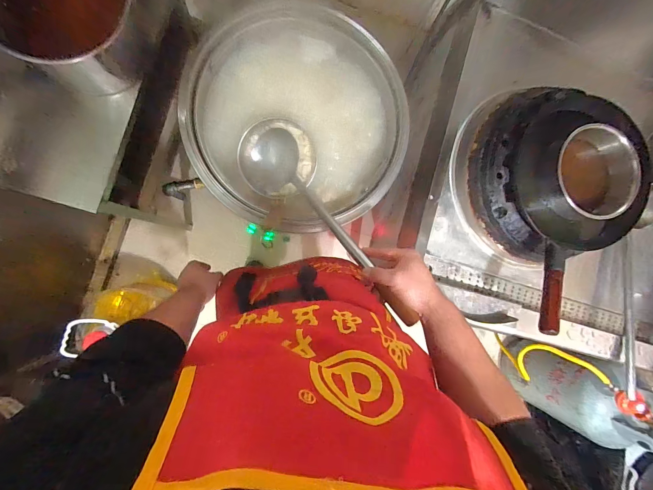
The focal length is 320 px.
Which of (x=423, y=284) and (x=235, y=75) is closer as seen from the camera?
(x=423, y=284)

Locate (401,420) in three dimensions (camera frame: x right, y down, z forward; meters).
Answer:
(0.054, 0.126, 0.229)

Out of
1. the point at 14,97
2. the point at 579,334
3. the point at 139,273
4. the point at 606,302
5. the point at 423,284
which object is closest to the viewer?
the point at 423,284

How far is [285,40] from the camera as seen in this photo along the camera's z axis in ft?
2.42

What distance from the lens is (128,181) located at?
4.342 ft

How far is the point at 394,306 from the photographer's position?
51.9 cm

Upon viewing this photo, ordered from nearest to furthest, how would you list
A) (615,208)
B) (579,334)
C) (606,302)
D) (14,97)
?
(14,97) < (615,208) < (579,334) < (606,302)

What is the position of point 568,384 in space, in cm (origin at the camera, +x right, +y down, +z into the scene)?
(99.5, 57.6, 131.7)

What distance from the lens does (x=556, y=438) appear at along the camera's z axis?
147.4cm

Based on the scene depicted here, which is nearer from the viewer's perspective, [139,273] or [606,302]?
[606,302]

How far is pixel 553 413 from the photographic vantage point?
1.38 meters

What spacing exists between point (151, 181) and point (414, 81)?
43.53 inches

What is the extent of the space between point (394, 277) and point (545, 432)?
5.260 feet

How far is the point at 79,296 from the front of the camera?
49.76 inches

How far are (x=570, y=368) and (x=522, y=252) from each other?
0.91 m

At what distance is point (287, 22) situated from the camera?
2.408ft

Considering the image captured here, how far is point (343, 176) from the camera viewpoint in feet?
2.51

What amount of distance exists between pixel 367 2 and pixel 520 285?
3.002 feet

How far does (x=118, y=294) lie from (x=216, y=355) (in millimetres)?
1185

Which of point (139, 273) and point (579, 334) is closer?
point (579, 334)

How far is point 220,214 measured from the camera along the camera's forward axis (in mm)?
1432

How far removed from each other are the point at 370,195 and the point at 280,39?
1.351ft

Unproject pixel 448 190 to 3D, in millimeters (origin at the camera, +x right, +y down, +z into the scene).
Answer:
(305, -137, 798)
